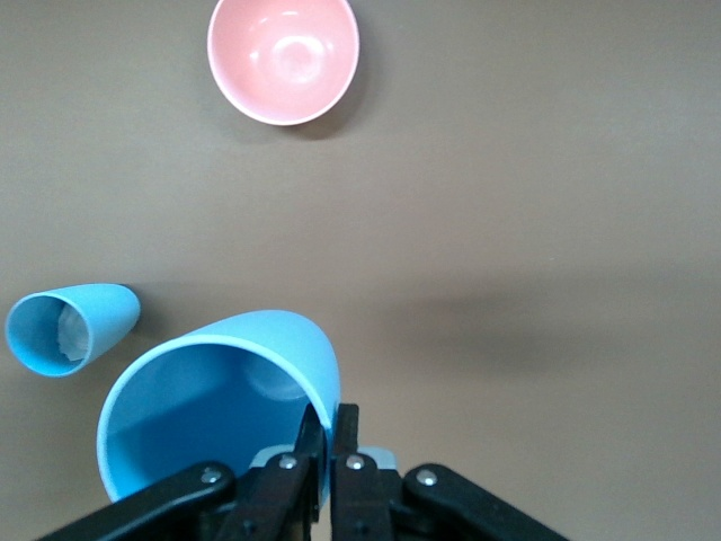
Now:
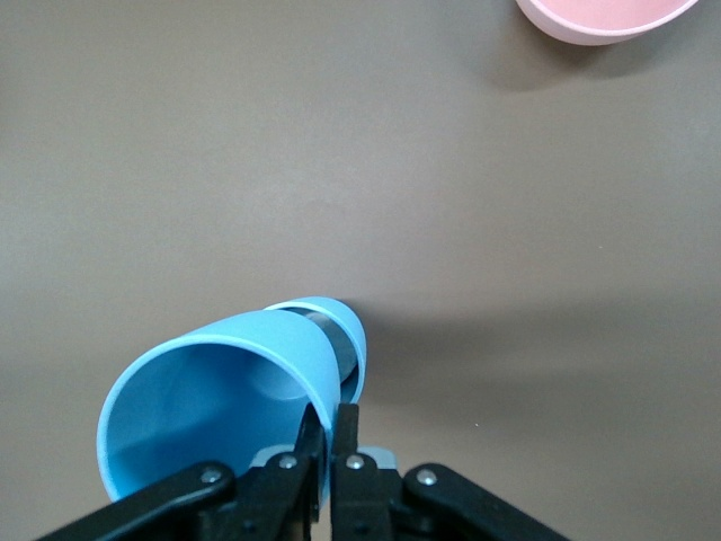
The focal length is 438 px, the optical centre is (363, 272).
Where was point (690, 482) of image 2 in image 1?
[359, 419]
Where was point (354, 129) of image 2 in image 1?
[132, 161]
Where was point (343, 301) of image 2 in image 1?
[127, 285]
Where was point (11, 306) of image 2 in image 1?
out of view
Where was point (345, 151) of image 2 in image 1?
[126, 177]
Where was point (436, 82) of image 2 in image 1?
[190, 132]
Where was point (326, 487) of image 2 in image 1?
on the gripper
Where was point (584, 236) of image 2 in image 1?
[292, 250]
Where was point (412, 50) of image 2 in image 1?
[173, 106]
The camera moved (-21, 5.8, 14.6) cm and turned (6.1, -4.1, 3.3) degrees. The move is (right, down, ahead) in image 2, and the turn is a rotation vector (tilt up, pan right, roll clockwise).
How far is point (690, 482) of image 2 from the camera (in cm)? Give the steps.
Same point in image 1: (359, 419)
Lens distortion: small
Without the rotation = (359, 419) rotated by (-6.1, 4.1, -3.3) degrees = (401, 473)
Parallax in x = 401 − 690 = -289 px
Pixels from centre = 401 − 363 = 38 px
Depth = (focal length × move right − pixels from centre × move ahead) / parallax = (438 × (-21) − 38 × 14.6) / (-289) = (-9198 − 554.8) / (-289) = -9752.8 / (-289) = 33.7 cm
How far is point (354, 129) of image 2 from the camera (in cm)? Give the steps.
Same point in image 1: (132, 161)
Lens distortion: small
Without the rotation = (132, 161) rotated by (-6.1, 4.1, -3.3) degrees = (170, 224)
Parallax in x = 170 − 354 = -184 px
Pixels from centre = 170 − 363 = -193 px
Depth = (focal length × move right − pixels from centre × move ahead) / parallax = (438 × (-21) − (-193) × 14.6) / (-184) = (-9198 − (-2817.8)) / (-184) = -6380.2 / (-184) = 34.7 cm
